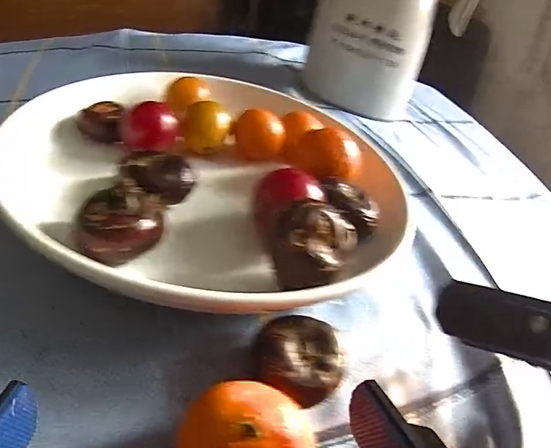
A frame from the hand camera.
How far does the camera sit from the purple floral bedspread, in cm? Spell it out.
not in frame

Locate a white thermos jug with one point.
x=380, y=6

